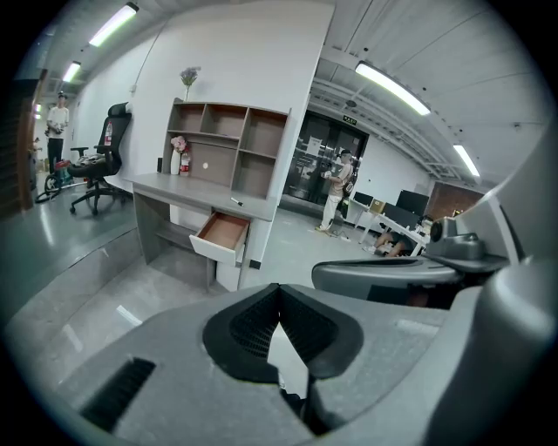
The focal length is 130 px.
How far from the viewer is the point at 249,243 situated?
0.71 meters

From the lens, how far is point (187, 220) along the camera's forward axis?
1.09 meters

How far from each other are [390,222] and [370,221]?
622 millimetres

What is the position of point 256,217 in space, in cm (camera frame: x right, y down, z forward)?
(-9.4, -1.8, 55.7)

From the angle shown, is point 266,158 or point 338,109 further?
point 338,109

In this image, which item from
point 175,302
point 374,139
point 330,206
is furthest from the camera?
point 374,139

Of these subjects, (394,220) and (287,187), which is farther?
(287,187)

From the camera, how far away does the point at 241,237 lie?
0.57 meters

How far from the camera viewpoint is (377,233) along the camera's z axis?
3.77 m

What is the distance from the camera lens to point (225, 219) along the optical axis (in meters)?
0.67

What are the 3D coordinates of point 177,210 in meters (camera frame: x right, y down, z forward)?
(-0.943, -0.105, 1.050)

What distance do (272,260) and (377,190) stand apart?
157.38 inches

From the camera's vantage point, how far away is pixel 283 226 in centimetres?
239.7

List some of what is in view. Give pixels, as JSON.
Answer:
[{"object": "shelf-top flower", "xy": [189, 77]}]

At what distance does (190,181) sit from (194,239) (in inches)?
21.62

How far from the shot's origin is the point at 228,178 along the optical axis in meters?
0.94

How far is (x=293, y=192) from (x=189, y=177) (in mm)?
3180

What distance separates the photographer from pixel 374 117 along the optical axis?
225.5 cm
